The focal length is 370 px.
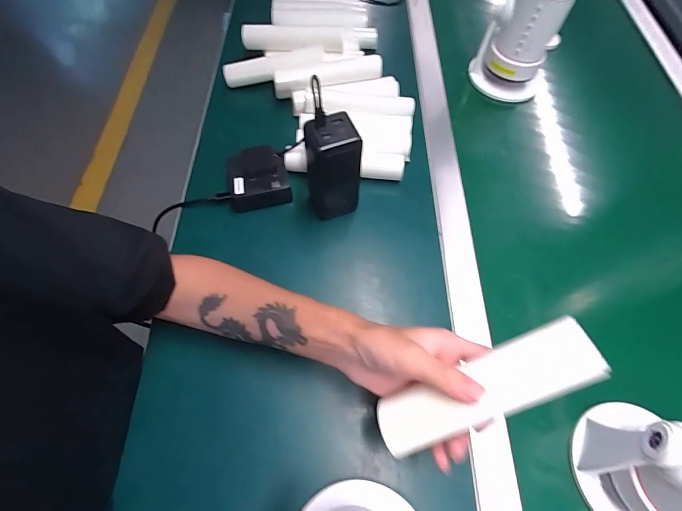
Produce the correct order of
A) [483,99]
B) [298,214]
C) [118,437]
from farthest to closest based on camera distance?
[483,99], [298,214], [118,437]

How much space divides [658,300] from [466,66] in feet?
2.136

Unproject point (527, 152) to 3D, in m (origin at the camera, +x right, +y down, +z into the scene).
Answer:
(0.288, -0.159, 0.567)

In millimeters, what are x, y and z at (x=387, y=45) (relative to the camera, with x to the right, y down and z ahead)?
(89, -401, 700)

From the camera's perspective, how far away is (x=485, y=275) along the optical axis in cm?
110.9

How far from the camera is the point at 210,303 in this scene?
0.353 meters

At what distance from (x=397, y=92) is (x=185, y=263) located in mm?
408

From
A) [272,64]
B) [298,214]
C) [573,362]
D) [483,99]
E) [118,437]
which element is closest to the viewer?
[573,362]

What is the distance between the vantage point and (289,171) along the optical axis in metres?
0.518

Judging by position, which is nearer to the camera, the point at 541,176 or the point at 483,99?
the point at 541,176

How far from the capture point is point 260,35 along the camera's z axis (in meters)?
0.602

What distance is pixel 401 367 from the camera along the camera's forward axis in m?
0.280

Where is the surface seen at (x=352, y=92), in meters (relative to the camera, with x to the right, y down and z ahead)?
(0.017, -0.245, 0.550)

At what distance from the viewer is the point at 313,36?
602mm

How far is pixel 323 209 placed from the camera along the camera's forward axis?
492 mm

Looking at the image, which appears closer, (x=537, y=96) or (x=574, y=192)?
(x=574, y=192)

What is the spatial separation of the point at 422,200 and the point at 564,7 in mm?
334

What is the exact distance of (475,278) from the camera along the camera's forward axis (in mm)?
875

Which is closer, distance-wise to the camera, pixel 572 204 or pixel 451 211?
pixel 572 204

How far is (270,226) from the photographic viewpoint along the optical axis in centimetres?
51.2

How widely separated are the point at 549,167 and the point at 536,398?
0.415m

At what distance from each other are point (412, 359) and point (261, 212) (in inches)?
12.34

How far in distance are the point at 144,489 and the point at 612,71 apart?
0.886m
